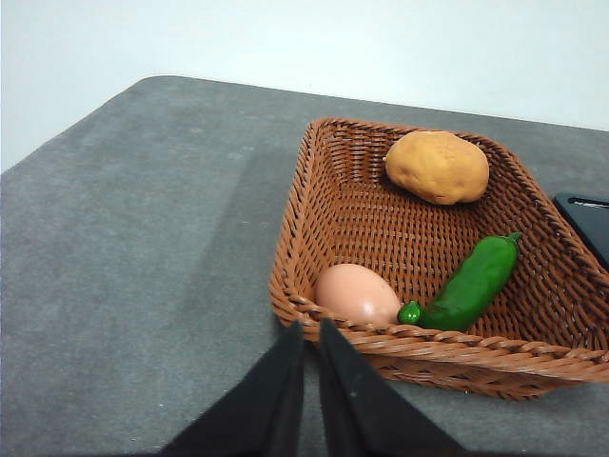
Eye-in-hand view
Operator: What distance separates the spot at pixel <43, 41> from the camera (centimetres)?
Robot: Looks like 66 centimetres.
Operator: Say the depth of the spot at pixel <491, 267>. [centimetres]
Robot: About 29 centimetres from the camera.
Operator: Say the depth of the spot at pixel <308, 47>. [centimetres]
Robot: Around 67 centimetres.
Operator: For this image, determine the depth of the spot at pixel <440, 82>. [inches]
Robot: The camera is 27 inches from the spot at pixel <440, 82>.
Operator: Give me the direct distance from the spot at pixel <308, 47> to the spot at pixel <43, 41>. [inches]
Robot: About 16 inches apart.
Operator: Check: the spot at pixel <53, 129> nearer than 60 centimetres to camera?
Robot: Nope
